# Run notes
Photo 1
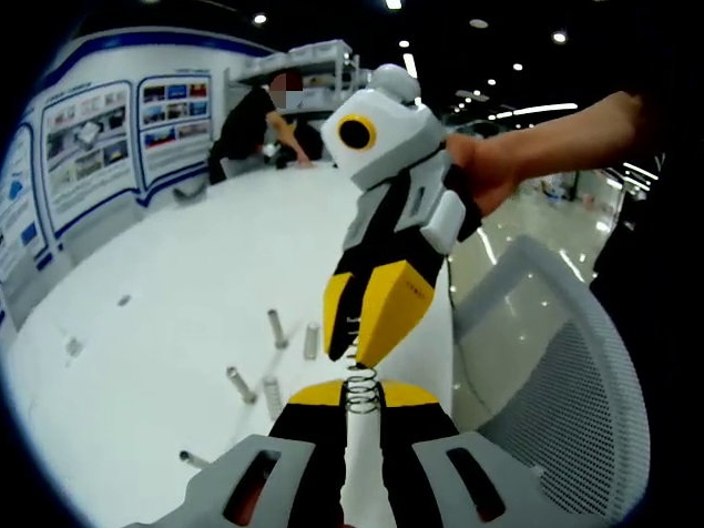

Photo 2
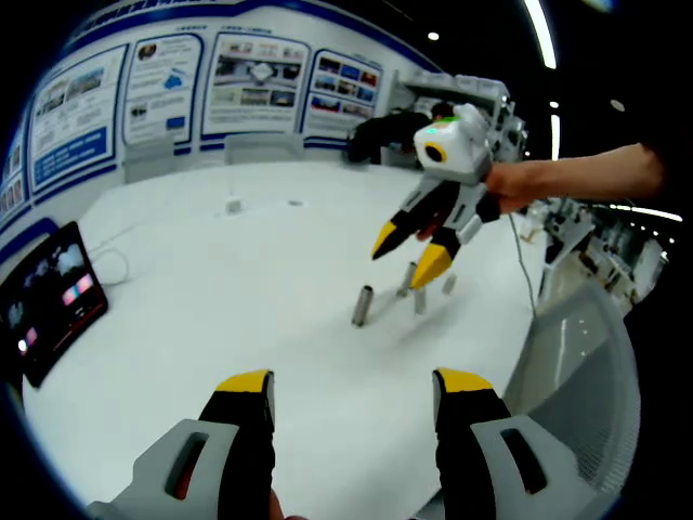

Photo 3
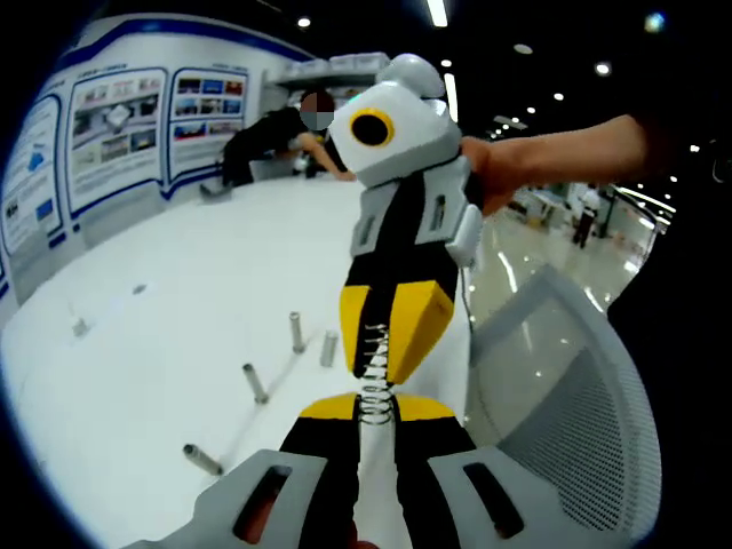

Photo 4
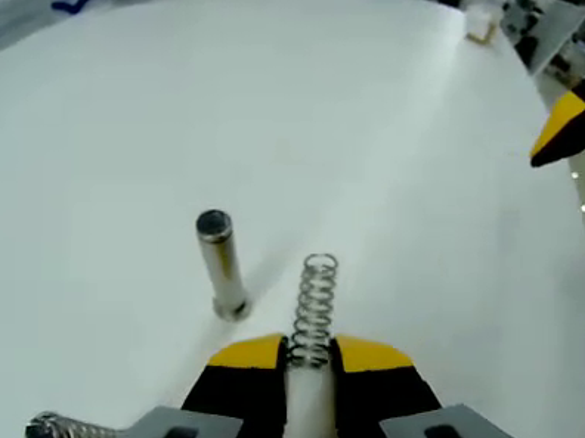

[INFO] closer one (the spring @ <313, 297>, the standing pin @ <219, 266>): standing pin
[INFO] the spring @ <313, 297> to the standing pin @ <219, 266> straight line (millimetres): 55
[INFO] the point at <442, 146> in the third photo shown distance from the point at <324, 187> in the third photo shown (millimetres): 1209
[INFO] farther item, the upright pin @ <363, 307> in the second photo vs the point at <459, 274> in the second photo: point at <459, 274> in the second photo
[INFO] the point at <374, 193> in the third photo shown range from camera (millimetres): 166
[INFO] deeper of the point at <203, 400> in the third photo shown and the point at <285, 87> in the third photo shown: point at <285, 87> in the third photo shown
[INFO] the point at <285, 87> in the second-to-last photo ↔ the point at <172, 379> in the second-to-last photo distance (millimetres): 3230
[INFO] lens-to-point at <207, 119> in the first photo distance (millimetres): 1867
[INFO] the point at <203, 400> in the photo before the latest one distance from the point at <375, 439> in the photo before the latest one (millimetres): 192
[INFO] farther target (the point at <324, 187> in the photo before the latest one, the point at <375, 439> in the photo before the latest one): point at <324, 187> in the photo before the latest one
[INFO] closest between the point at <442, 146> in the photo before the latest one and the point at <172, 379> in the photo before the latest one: point at <442, 146> in the photo before the latest one
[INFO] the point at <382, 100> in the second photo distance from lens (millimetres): 2356
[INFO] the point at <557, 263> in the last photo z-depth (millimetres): 154
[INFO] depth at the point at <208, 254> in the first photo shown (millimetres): 468
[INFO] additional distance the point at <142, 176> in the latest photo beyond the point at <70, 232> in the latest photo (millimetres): 34
